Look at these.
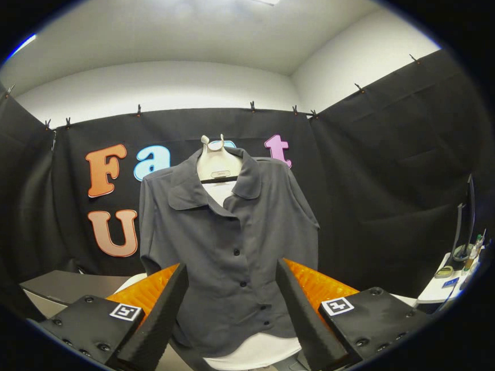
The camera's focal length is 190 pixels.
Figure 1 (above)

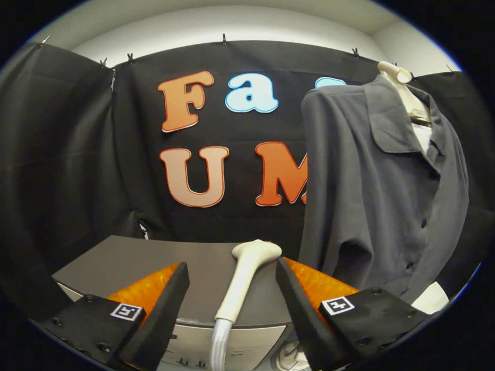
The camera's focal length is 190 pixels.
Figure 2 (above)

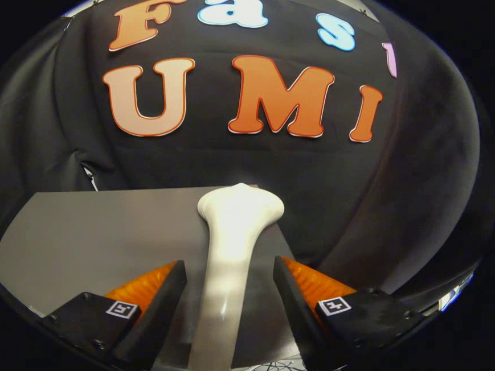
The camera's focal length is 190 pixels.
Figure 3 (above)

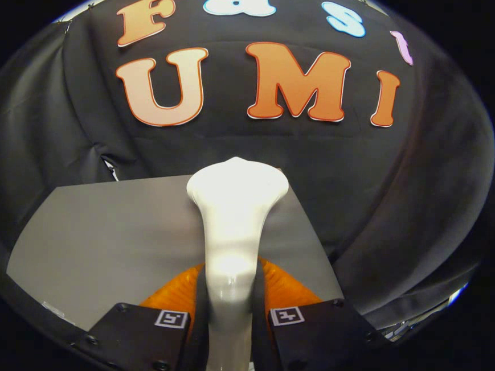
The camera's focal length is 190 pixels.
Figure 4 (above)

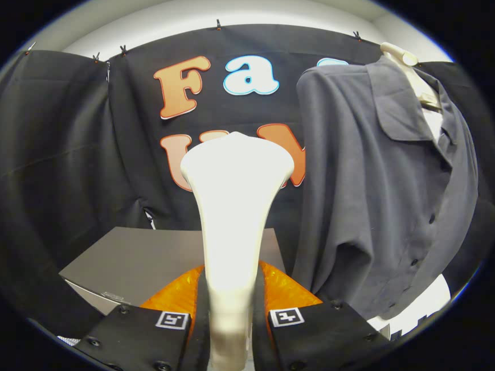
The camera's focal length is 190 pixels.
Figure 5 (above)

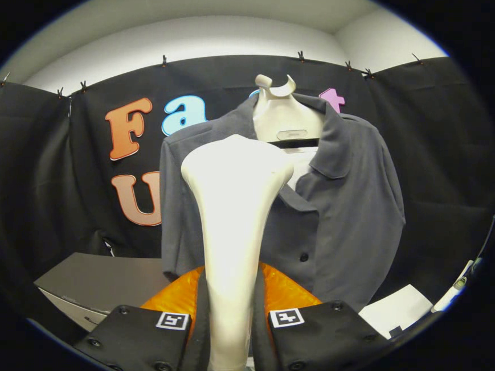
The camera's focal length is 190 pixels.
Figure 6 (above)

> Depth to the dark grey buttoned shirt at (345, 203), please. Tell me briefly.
Its depth is about 28 cm.
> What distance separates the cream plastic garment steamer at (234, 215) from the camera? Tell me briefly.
Around 12 cm.
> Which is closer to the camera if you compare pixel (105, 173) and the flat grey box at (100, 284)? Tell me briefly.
Should be the flat grey box at (100, 284).
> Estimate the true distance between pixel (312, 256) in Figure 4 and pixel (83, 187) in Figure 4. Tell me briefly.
43 cm
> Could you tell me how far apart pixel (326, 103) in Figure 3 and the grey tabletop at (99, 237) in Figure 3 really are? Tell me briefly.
75 cm or so.
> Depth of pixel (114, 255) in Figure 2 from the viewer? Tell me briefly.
38 cm or so.
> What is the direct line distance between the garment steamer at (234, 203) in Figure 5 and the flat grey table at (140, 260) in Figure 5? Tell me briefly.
The distance is about 40 cm.
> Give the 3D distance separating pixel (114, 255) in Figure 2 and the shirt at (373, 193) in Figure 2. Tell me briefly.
My estimate is 59 cm.
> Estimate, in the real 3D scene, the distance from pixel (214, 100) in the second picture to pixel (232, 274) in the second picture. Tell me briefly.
About 84 cm.
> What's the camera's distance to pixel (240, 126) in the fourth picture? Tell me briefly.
Depth: 62 cm.
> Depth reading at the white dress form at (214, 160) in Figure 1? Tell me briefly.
50 cm or so.
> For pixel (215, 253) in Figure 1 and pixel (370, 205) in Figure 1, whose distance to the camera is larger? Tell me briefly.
Pixel (370, 205) in Figure 1, I'd say.
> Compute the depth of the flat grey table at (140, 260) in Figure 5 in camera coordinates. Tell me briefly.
It's roughly 37 cm from the lens.
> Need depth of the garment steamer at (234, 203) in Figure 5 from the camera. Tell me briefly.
The camera is 12 cm from the garment steamer at (234, 203) in Figure 5.
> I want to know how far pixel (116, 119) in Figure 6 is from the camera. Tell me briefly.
Approximately 79 cm.
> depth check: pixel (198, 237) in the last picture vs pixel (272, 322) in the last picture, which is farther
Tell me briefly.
Looks like pixel (198, 237) in the last picture.
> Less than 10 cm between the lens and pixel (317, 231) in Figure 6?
no
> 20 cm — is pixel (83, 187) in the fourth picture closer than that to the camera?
no
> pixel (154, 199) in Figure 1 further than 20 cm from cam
yes
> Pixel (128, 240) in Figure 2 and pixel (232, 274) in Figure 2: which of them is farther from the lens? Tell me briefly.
Pixel (128, 240) in Figure 2 is more distant.
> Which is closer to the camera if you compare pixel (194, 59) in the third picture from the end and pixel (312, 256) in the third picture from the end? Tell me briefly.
Pixel (312, 256) in the third picture from the end, it seems.
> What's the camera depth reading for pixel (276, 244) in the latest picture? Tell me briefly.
Somewhere near 27 cm.
